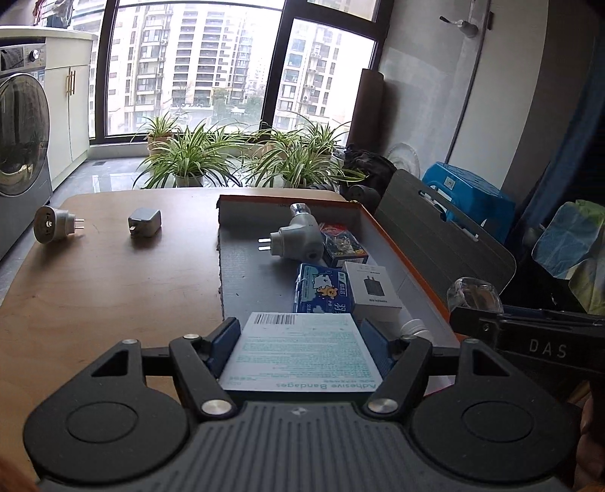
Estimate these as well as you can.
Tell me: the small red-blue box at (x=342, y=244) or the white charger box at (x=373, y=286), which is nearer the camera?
The white charger box
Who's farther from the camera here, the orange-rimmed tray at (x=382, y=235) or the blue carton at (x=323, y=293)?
The orange-rimmed tray
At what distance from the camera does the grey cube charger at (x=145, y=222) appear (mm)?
334 millimeters
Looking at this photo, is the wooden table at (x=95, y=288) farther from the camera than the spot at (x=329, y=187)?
No
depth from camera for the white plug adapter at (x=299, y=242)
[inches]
13.0 inches
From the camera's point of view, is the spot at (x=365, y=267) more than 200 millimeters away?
Yes
